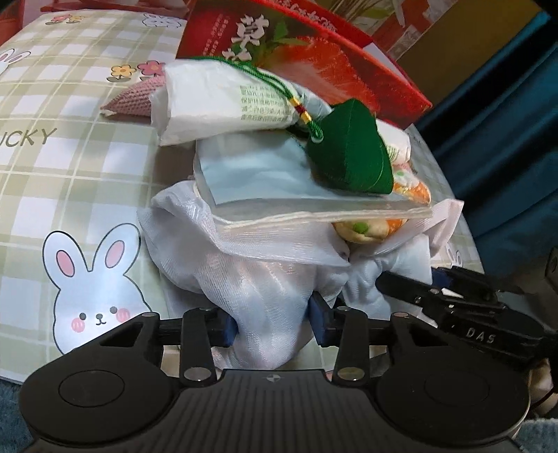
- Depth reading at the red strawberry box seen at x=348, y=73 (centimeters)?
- 20.7 cm
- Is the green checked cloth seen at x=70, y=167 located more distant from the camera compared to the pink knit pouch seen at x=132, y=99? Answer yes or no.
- no
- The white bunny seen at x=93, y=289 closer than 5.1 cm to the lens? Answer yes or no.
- no
